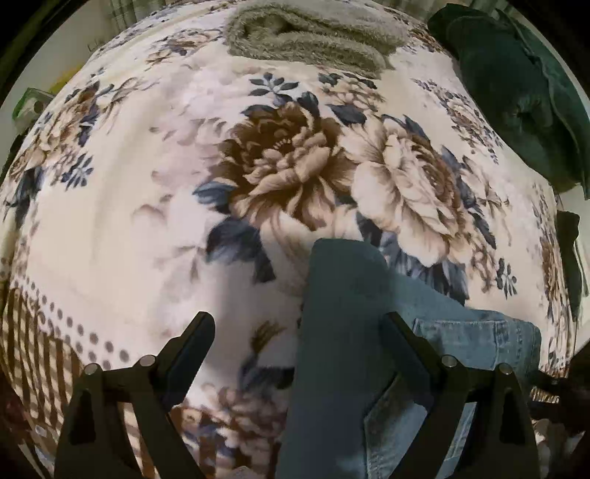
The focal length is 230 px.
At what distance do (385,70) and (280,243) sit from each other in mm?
392

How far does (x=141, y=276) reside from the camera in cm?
15.3

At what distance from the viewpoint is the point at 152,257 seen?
0.158m

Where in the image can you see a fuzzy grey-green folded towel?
(310,37)

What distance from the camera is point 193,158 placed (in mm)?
188

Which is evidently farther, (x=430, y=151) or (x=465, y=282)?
(x=430, y=151)

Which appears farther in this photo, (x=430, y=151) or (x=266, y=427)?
(x=430, y=151)

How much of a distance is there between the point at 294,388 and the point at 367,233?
141mm

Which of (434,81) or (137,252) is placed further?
(434,81)

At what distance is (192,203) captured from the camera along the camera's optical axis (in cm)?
17.5

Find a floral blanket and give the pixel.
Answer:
(147, 184)

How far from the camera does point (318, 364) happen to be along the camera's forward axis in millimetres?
147

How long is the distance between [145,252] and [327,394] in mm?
180

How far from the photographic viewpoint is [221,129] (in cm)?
20.3

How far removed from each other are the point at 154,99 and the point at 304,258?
0.285 m

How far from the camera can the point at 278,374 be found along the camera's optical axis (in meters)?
0.148

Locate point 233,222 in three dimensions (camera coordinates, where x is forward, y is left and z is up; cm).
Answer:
(17.6, 5.0, 2.1)

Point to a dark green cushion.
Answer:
(516, 92)

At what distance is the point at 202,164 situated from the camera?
0.188 m

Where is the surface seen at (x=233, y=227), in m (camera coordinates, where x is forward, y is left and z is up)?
(0.175, 0.049, 0.017)
